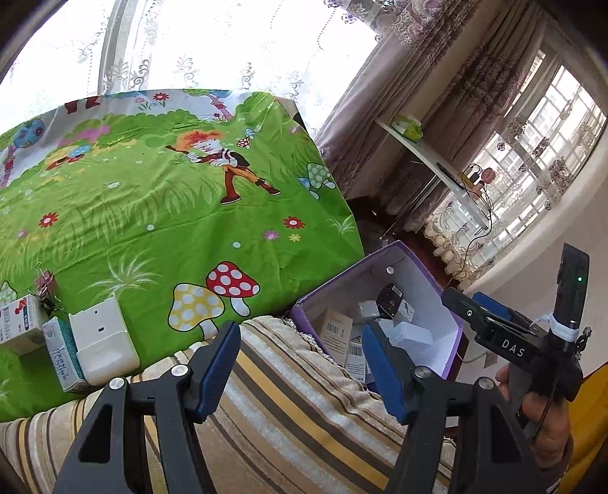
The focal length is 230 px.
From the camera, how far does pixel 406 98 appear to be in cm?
82.8

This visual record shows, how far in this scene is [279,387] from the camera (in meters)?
0.151

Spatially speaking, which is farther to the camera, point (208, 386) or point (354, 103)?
point (354, 103)

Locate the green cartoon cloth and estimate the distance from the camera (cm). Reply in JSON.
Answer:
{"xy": [152, 212], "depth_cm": 27.2}

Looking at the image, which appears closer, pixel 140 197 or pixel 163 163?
pixel 140 197

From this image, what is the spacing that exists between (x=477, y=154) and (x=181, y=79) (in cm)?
158.9

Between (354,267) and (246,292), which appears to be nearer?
(246,292)

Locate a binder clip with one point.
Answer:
(45,287)

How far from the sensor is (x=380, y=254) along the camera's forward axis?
44.4 centimetres

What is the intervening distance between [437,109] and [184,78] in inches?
56.79

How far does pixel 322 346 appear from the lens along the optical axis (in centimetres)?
25.3

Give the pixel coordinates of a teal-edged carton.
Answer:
(62, 353)

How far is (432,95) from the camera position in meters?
0.940

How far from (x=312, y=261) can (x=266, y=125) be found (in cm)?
34.1

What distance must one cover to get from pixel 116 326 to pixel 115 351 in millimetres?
33

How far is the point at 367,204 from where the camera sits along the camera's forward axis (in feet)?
5.686

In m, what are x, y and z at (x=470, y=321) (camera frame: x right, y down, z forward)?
(0.138, 0.047, 0.148)

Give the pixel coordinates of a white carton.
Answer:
[19, 323]

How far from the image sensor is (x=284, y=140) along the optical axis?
1.427ft

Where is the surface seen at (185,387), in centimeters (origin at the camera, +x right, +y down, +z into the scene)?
(-4.0, 4.3, 6.7)

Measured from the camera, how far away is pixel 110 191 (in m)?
0.259

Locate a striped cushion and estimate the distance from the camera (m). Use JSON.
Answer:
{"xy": [288, 414], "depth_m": 0.132}
